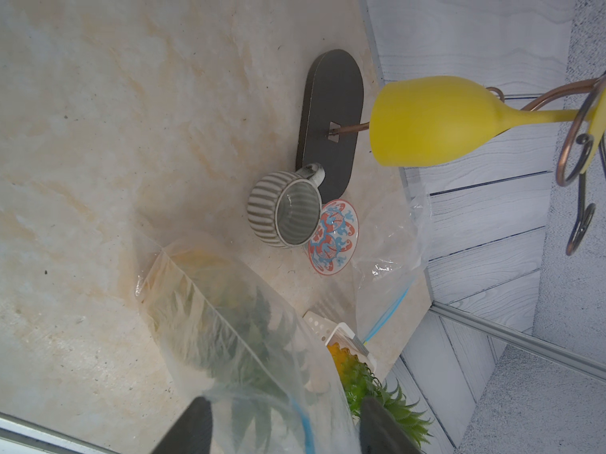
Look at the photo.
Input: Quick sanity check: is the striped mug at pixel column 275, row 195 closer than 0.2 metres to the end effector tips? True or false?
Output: False
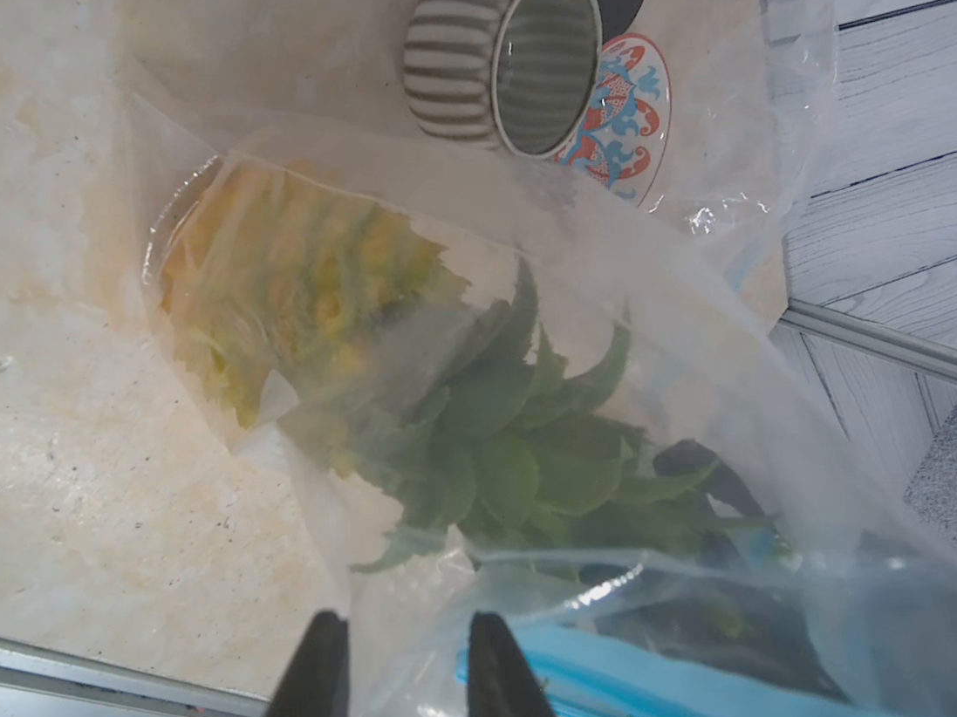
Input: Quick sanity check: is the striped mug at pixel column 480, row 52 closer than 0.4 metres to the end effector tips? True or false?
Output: True
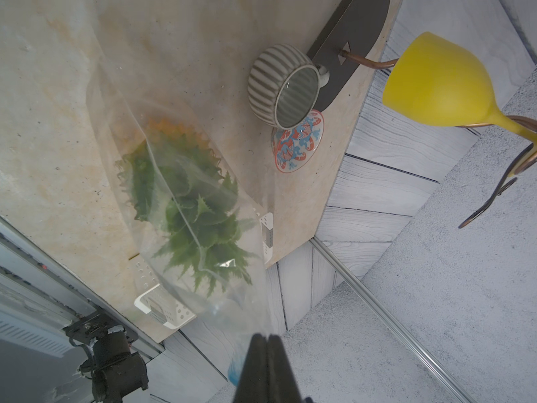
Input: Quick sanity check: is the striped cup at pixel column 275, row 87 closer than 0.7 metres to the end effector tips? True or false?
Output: True
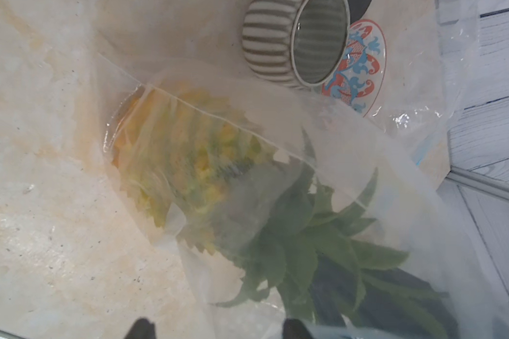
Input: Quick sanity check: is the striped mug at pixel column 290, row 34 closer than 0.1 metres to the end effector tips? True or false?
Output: False
